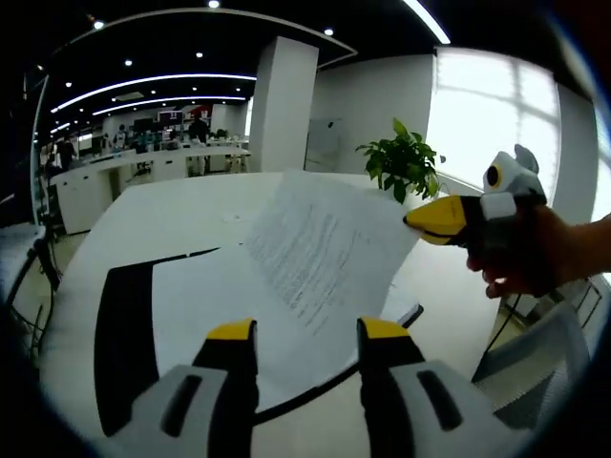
closer one? the spot at pixel x=271, y=141 / the spot at pixel x=307, y=157
Tell me briefly.
Going with the spot at pixel x=271, y=141.
Which one is closer to the lens, the spot at pixel x=335, y=97 or the spot at pixel x=241, y=132, in this image? Tell me briefly.
The spot at pixel x=335, y=97, it seems.
Which one is deeper in the image, the spot at pixel x=285, y=62 or the spot at pixel x=315, y=116? Answer in a sentence.
The spot at pixel x=315, y=116 lies farther out.
Taking depth into account, what's the distance between the spot at pixel x=271, y=141 and the spot at pixel x=241, y=132? Answer in a sentence.
They're about 4.23 m apart.
The spot at pixel x=279, y=168: less than 6 m from camera? (Y/N)
Y.
Using depth, how far is the spot at pixel x=315, y=116 from the spot at pixel x=279, y=168? Tell me briefly.
Roughly 1.48 m.
